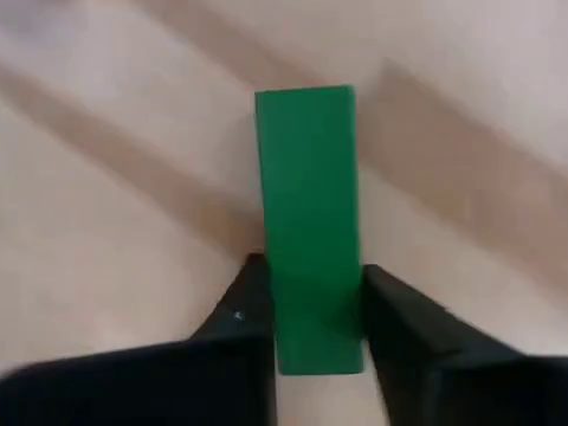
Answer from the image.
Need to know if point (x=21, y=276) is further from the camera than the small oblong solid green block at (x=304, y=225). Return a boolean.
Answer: true
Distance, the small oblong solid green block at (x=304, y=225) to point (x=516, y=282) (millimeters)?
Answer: 64 millimeters
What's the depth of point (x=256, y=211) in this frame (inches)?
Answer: 4.3 inches or so.
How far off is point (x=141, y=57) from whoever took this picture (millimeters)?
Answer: Approximately 105 millimeters.
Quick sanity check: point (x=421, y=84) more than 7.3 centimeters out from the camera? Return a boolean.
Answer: true
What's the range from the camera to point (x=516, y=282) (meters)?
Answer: Roughly 0.104 meters.
